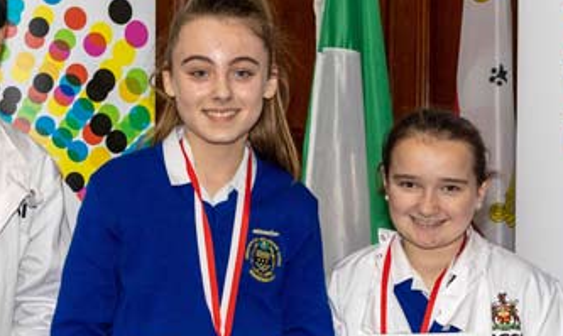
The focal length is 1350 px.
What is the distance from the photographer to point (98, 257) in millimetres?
2817

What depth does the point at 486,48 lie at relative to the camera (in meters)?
4.78

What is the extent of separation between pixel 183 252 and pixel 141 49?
1358 millimetres

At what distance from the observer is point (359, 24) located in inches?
193

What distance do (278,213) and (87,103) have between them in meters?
1.24

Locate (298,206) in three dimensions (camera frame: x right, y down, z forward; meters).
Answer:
(0.04, 0.09, 2.98)

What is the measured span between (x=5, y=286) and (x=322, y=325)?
71 centimetres

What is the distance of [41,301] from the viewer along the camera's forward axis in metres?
3.09

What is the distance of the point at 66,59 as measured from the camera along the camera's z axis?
3.99m

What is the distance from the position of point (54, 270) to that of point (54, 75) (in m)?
1.01

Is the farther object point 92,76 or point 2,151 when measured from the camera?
point 92,76

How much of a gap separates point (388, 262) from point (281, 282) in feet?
1.08

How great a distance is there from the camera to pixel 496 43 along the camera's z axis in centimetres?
475

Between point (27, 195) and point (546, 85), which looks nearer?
point (27, 195)

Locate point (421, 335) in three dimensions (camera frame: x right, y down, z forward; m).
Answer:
(0.30, 0.36, 2.87)

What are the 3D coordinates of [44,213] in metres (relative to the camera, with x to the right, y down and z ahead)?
(-0.54, 0.10, 3.12)

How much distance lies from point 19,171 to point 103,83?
1.00 m

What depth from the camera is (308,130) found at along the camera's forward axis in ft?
15.7

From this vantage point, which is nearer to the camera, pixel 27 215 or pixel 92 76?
pixel 27 215

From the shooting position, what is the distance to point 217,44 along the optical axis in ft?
9.54

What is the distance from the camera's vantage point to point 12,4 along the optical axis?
12.9 ft
